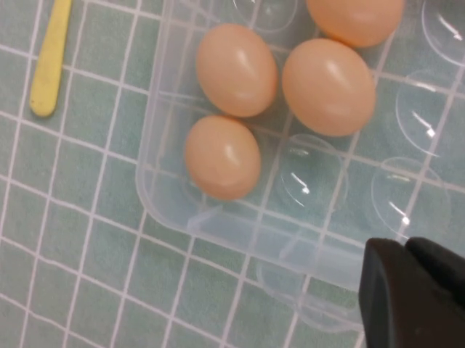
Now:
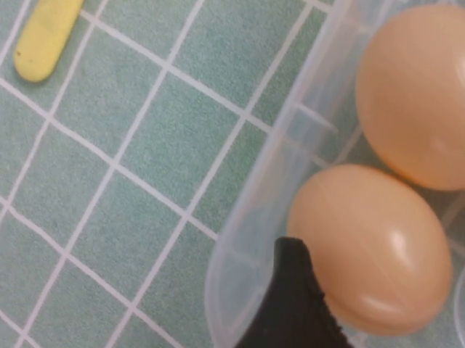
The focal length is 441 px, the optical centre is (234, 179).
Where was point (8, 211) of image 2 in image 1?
[50, 200]
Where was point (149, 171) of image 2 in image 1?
[127, 150]
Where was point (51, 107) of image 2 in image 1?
[60, 129]
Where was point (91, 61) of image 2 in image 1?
[77, 94]
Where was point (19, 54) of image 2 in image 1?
[33, 102]
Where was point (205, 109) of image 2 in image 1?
[149, 104]
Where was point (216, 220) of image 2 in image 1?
[172, 167]
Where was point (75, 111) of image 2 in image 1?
[75, 127]
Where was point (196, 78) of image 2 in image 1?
[139, 87]
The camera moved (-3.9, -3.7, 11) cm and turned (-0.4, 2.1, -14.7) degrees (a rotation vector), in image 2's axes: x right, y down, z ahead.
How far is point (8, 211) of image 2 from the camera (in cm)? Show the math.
Same point in image 1: (50, 200)
Lens distortion: small
Corrected for the turn = (50, 200) rotated by (0.4, -2.1, 14.7) degrees = (32, 147)
Shift in y = 147 - 211 = -64 px
Pixels from centre = 147 - 179 = -32 px
Depth = (focal length · move down - pixels from centre · move ahead) / shift = (441 · (-3.7) - (-32) · 11) / (-64) = (-1631.7 - (-352)) / (-64) = -1279.7 / (-64) = 20.0 cm
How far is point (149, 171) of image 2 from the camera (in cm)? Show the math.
Same point in image 1: (127, 150)
Lens distortion: small
Corrected for the turn = (127, 150) rotated by (0.4, -2.1, 14.7) degrees = (121, 118)
Shift in y = 118 - 171 = -53 px
Pixels from centre = 118 - 179 = -61 px
Depth = (focal length · move down - pixels from centre · move ahead) / shift = (441 · (-3.7) - (-61) · 11) / (-53) = (-1631.7 - (-671)) / (-53) = -960.7 / (-53) = 18.1 cm
